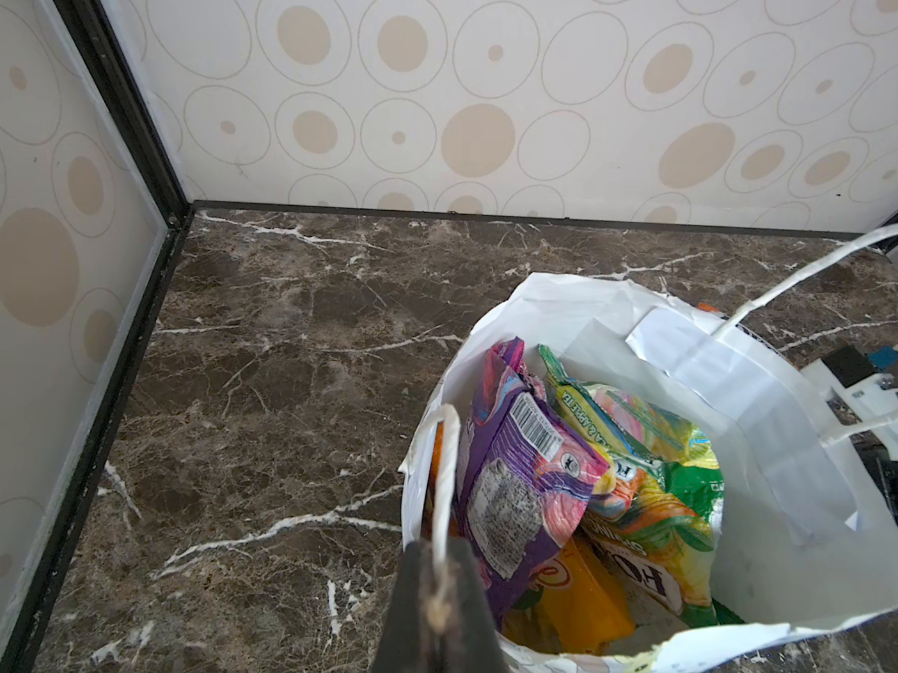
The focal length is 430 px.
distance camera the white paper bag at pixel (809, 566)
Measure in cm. approx. 21.7 cm
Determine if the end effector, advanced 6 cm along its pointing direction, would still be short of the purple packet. yep
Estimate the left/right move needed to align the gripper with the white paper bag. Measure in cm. 19.2 cm to the right
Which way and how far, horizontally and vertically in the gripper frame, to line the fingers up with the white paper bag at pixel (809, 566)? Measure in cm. 19.2 cm to the right; 11.5 cm down
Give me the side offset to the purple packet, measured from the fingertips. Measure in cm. 5.4 cm to the right
